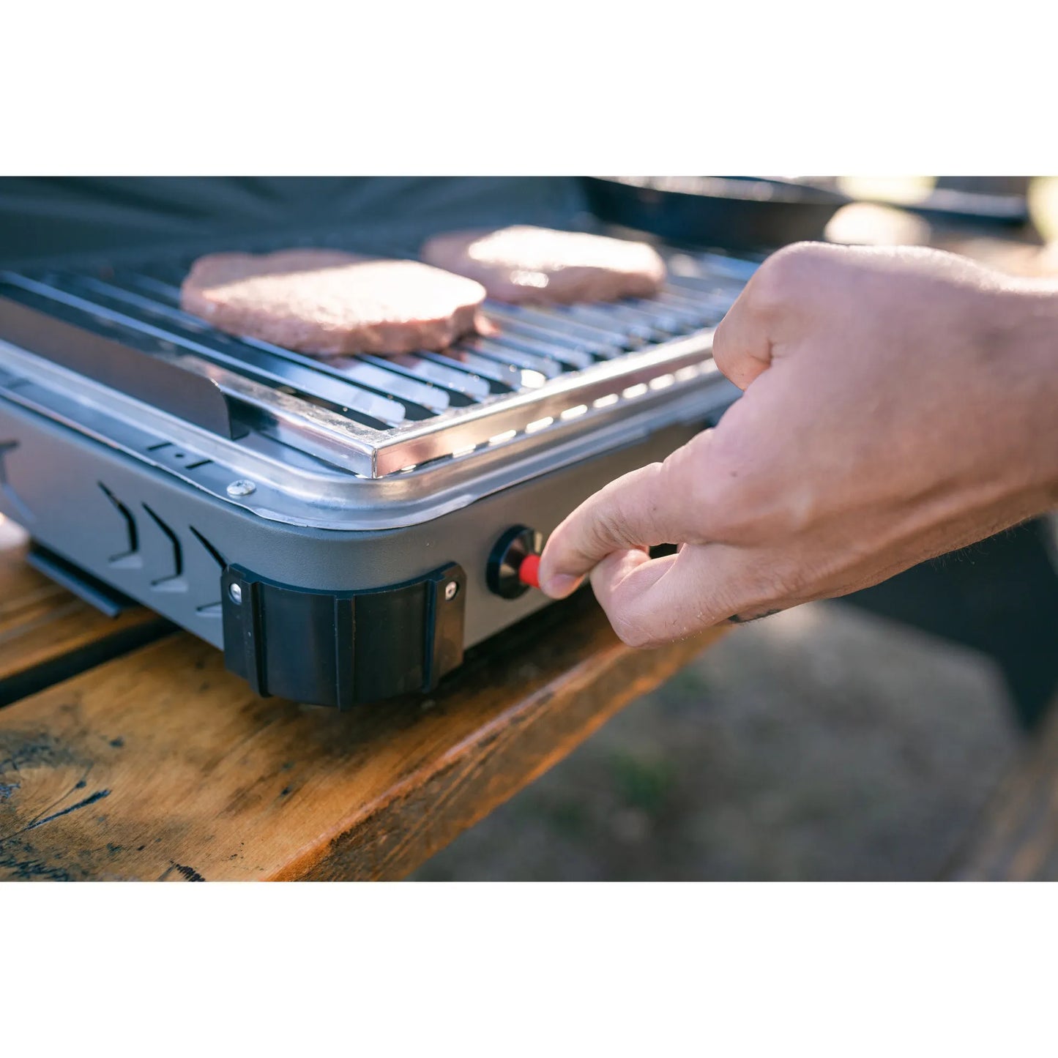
Looking at this picture, how long is the cooked meat @ x=332, y=301?
A: 2.2 inches
B: 4.1 inches
C: 7.7 inches
D: 14.2 inches
B
Please, the length of the grill vent slot @ x=220, y=566?
A: 1.1 inches
B: 0.7 inches
A
